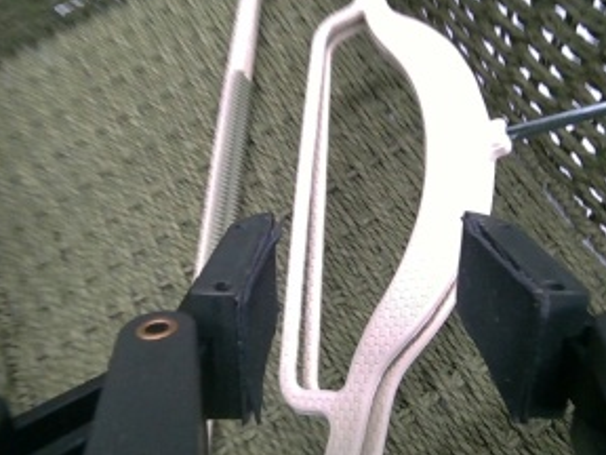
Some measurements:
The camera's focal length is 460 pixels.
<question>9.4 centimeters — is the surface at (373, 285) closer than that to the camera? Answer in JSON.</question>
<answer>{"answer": false}</answer>
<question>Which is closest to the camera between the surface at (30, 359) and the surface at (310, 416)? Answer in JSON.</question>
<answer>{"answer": "surface at (310, 416)"}</answer>
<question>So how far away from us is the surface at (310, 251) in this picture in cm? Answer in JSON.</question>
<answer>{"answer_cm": 21.0}</answer>
